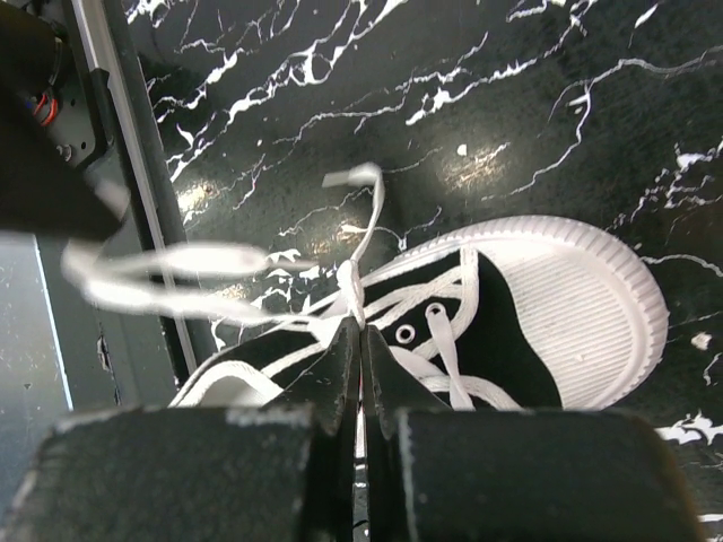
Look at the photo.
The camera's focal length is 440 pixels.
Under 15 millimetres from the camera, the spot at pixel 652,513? No.
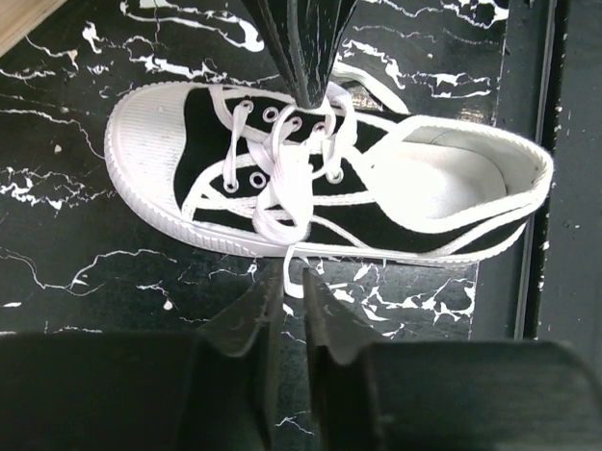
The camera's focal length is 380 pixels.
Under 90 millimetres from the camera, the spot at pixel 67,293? No.
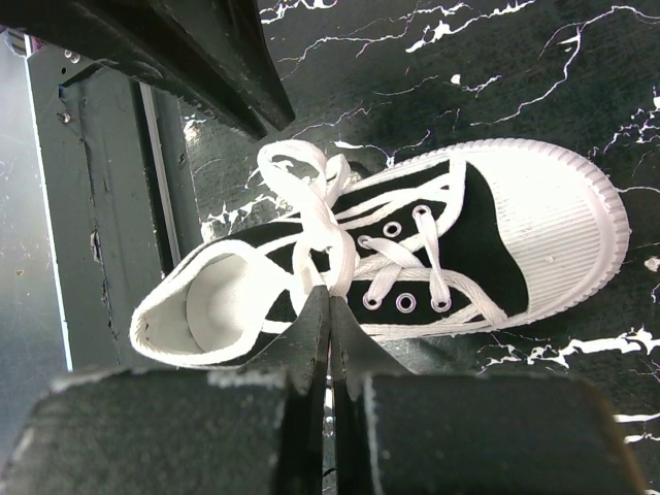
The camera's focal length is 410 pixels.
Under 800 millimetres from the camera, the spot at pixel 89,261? Yes.
